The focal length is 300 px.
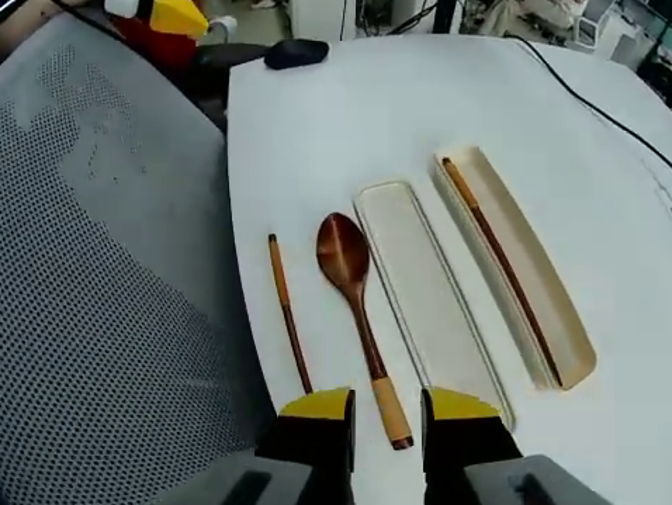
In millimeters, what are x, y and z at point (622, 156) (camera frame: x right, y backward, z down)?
(437, -284, -159)

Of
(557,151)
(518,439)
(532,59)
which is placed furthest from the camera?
(532,59)

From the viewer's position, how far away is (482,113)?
0.319 meters

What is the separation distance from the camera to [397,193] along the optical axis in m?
0.267

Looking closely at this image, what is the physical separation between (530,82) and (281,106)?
0.404 m

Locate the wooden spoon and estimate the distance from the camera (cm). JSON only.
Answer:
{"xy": [357, 311], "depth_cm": 21.6}

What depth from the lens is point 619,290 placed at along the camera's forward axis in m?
0.200

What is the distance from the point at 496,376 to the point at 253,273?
0.212 meters

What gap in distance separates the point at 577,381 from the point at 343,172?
0.286m

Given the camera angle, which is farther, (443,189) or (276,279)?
(443,189)

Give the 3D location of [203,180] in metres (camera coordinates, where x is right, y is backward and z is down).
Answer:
(-0.139, -0.282, -0.073)

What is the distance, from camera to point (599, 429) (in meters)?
0.147

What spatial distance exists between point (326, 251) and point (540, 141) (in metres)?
0.306

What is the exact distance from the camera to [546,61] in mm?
412

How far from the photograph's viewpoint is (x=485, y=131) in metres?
0.303

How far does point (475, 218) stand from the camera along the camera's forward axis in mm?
241

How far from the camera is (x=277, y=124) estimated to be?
328mm

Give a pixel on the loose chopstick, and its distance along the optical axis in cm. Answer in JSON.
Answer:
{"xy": [291, 331], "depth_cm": 21.7}

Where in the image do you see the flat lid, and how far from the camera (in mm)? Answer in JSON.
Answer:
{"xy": [426, 297], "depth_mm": 221}

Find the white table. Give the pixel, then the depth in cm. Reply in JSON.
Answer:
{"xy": [381, 113], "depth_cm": 32.4}

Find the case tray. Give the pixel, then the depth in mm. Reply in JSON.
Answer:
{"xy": [522, 270], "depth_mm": 216}

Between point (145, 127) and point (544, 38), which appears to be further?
point (544, 38)
